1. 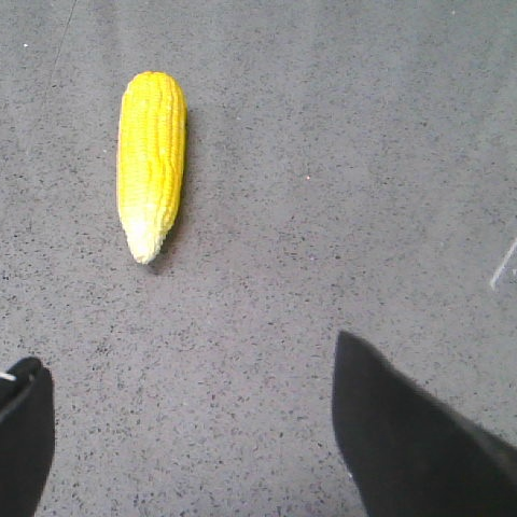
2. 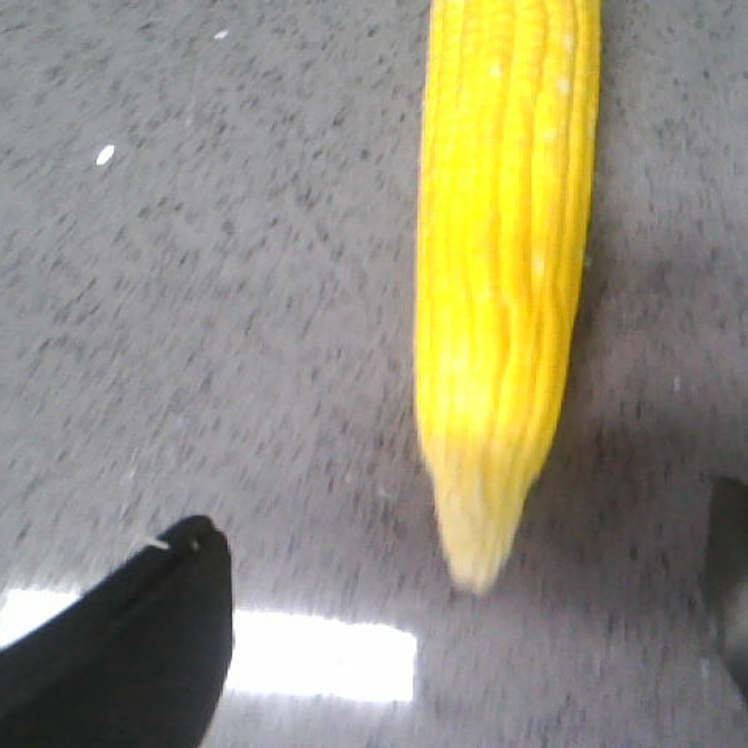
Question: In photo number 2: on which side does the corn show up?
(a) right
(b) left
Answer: a

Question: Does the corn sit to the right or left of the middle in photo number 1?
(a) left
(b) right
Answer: a

